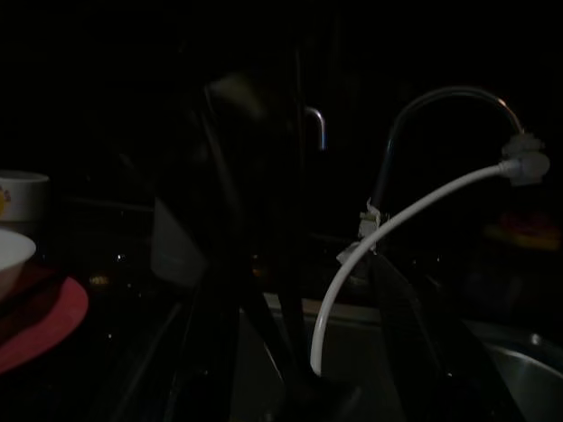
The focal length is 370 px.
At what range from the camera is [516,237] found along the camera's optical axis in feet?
1.643

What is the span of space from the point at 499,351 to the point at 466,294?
9.0 centimetres

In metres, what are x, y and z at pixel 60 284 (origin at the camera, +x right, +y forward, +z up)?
(-0.214, 0.347, -0.071)

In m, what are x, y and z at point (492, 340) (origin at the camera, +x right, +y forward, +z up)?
(0.282, 0.484, -0.172)

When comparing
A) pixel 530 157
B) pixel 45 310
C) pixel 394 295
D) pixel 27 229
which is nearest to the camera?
pixel 394 295

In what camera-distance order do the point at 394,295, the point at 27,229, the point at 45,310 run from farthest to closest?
the point at 27,229
the point at 45,310
the point at 394,295

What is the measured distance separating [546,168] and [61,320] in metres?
0.499

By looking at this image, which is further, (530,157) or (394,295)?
(530,157)

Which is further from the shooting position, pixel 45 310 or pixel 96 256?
pixel 96 256

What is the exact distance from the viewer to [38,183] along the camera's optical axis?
18.69 inches

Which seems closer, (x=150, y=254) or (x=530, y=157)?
(x=530, y=157)

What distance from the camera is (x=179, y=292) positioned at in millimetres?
440

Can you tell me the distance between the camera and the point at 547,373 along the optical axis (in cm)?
44.4

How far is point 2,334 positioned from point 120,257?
205 millimetres

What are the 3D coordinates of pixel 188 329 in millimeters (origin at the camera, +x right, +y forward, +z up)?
(-19, 75, -24)

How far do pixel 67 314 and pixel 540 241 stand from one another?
0.572m

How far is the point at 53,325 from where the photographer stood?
0.295 m

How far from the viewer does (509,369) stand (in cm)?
46.4

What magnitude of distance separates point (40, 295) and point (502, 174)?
1.594ft

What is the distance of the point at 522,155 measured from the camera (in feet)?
1.337

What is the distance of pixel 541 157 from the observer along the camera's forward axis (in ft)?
1.300

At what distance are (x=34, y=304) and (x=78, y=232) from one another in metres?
0.225

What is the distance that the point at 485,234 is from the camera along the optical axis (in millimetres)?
533
